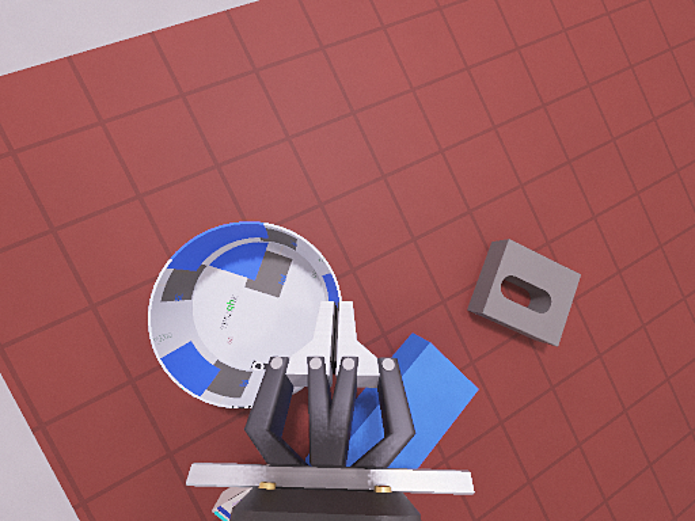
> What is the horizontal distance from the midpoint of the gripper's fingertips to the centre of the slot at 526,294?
0.14 m.
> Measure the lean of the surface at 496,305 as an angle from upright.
90°.
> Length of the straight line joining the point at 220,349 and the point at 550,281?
0.23 m.
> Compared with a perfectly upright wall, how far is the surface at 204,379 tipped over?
8°.
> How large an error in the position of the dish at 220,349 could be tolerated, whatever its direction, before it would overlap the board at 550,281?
0.10 m.
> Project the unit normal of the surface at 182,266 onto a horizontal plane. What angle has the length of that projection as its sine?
83°.
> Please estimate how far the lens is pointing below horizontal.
80°.
